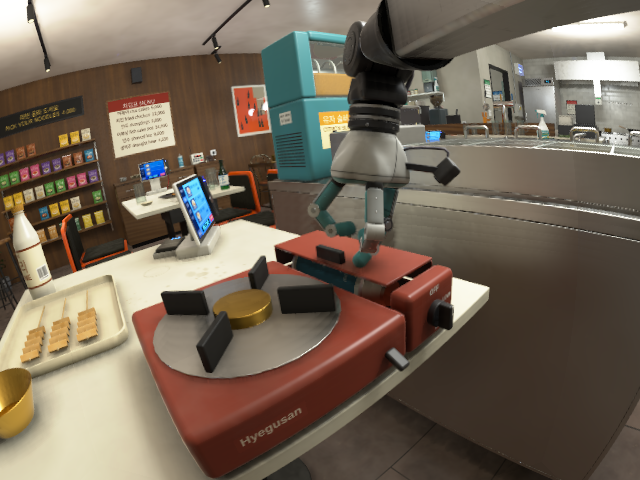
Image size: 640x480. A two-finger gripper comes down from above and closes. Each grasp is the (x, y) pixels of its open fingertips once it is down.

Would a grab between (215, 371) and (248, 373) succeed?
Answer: No

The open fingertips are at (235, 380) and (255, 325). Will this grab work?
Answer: No

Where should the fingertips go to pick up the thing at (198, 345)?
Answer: [[195, 350], [243, 349]]

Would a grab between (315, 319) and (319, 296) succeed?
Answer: Yes

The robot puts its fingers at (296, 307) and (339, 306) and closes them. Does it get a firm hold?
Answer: No

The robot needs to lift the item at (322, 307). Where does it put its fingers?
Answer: [[272, 309], [345, 303]]

